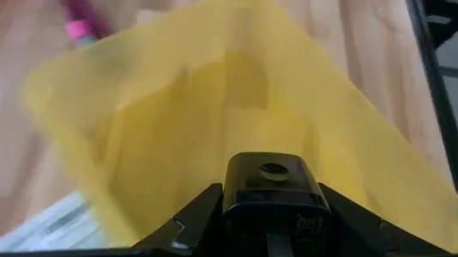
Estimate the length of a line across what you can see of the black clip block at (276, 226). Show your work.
Physical span ≈ 3.0 cm
Edge pixels: (222, 223), (331, 230)
Span in pixels = √((331 - 222)² + (230 - 223)²) = 109 px
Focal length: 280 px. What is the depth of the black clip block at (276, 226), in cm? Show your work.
Distance = focal length · physical span / span in pixels = 280 · 3.0 / 109 = 7.7 cm
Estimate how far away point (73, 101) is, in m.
0.201
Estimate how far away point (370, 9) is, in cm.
32.9
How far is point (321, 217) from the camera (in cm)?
7.6
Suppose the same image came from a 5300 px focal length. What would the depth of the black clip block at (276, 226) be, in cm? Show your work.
Distance = focal length · physical span / span in pixels = 5300 · 3.0 / 109 = 145.9 cm
